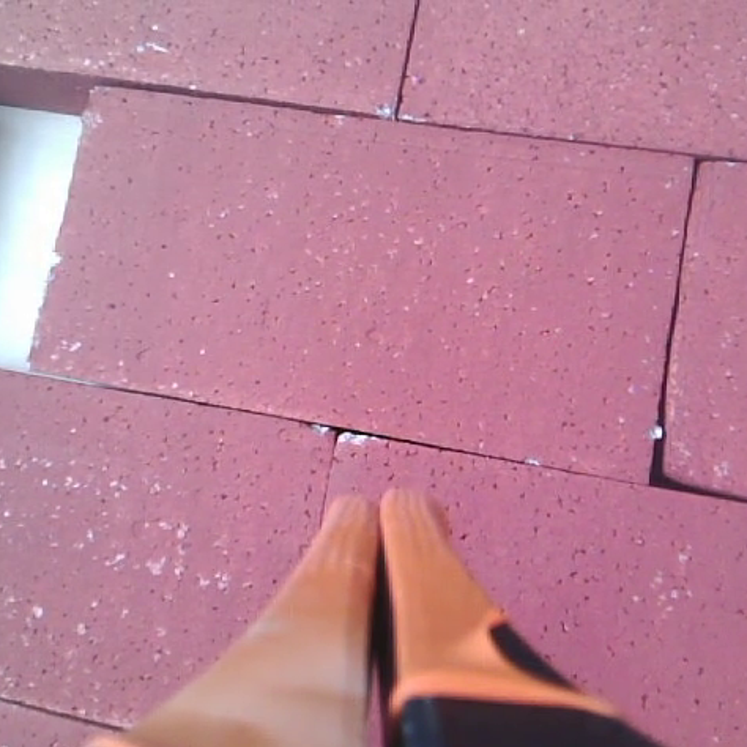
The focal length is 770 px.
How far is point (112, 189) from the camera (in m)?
0.313
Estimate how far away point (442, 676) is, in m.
0.071
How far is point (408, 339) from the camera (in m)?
0.287
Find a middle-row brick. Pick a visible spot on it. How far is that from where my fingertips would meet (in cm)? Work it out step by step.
Where the fingertips would meet: pixel (383, 552), depth ~ 12.0 cm
Middle-row brick: pixel (375, 284), depth ~ 29.1 cm
Forward = object depth - fingertip depth = 29.1 - 12.0 = 17.1 cm
Right of the fingertips ~ -0.3 cm
Down from the fingertips ~ -5.5 cm
Total distance = sqrt(forward**2 + right**2 + down**2) = sqrt(17.1**2 + (-0.3)**2 + (-5.5)**2) = 18.0 cm
